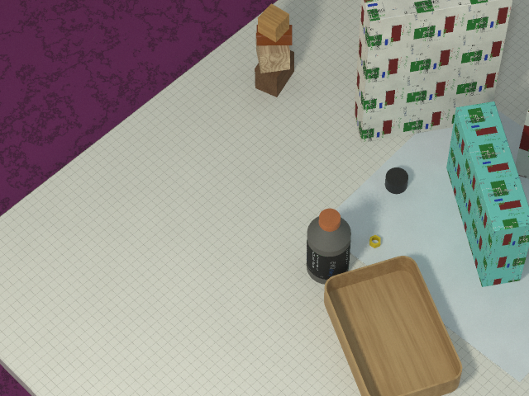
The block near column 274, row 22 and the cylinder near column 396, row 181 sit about 0.3 m from each other.
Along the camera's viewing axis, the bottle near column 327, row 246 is 2.1 m out.
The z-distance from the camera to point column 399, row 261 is 2.2 m.
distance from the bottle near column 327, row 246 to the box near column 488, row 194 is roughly 0.2 m
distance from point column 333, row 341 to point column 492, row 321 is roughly 0.2 m
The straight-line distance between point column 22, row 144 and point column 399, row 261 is 1.2 m.
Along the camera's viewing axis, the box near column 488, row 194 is 2.1 m out.
